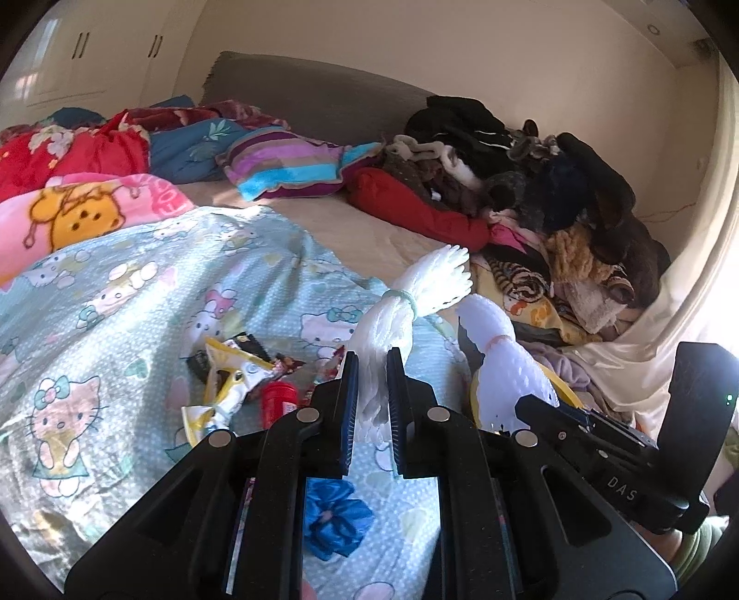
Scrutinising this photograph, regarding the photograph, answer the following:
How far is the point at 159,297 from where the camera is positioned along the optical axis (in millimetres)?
278

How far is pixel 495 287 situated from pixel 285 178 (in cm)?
75.3

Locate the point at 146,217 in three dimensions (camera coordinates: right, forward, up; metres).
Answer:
(-0.393, 0.375, 0.136)

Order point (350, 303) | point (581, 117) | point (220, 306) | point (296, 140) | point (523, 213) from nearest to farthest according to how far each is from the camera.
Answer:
point (220, 306) < point (350, 303) < point (296, 140) < point (523, 213) < point (581, 117)

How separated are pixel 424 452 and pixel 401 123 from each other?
157.2 centimetres

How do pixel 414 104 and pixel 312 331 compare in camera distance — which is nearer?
pixel 312 331

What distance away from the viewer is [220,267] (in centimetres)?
37.1

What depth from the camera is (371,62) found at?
135.1 centimetres

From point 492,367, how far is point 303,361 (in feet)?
0.607

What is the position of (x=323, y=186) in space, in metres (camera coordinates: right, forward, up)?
(-0.135, 0.796, 0.320)

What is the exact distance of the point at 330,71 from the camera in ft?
4.271

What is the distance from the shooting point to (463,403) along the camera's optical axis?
0.355 meters

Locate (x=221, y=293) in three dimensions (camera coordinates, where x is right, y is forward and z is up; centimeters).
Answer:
(-18.8, 33.0, 0.1)

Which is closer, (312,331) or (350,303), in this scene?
(312,331)

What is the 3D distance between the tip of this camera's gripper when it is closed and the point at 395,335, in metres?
0.020

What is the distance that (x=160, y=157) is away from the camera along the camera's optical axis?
51.9 centimetres

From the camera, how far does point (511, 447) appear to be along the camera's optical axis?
6.1cm

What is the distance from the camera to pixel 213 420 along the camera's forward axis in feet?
0.614

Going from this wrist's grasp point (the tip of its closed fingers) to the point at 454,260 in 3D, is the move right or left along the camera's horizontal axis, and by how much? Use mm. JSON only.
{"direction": "right", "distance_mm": 53}

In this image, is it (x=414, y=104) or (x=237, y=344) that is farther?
(x=414, y=104)

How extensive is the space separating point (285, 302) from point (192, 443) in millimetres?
230

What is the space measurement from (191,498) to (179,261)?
1.212ft

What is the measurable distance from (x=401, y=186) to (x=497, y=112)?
1.095 meters

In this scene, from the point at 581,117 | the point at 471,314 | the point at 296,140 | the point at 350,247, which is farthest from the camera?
the point at 581,117

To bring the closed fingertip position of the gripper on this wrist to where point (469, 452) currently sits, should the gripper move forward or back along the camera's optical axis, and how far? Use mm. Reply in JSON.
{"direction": "back", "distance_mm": 71}

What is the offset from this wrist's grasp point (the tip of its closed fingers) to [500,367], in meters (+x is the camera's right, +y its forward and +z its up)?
(0.093, 0.050, -0.017)

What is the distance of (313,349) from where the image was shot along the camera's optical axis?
327 millimetres
